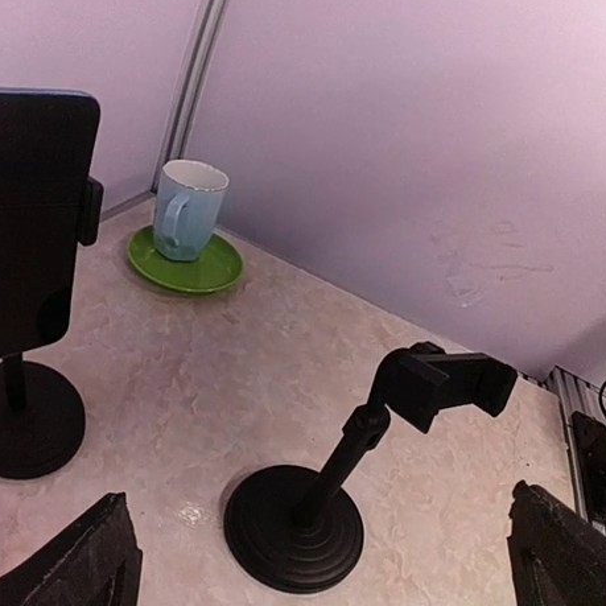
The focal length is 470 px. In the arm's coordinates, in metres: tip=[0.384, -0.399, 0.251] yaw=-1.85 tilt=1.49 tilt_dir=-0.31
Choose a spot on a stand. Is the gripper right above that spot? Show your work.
Stand: pixel (20, 424)
Going straight down, the gripper lands: below the image
Offset right in the image ≈ -0.169 m
Offset up in the image ≈ 0.147 m
Image right, in the arm's axes = (cos(yaw), sin(yaw)) = (cos(-1.85), sin(-1.85)) = (-0.276, -0.961)
Image up, in the arm's axes = (-sin(yaw), cos(yaw)) = (0.961, -0.276)
Move = offset right × image right + offset up × image up = -0.169 × (-0.276, -0.961) + 0.147 × (0.961, -0.276) = (0.188, 0.122) m
Target = tip + move = (0.384, -0.399) + (0.188, 0.122) = (0.572, -0.277) m
Length of the move = √(0.188² + 0.122²) = 0.224 m
Lined up (within 0.02 m)? 0.224 ≥ 0.02, so no
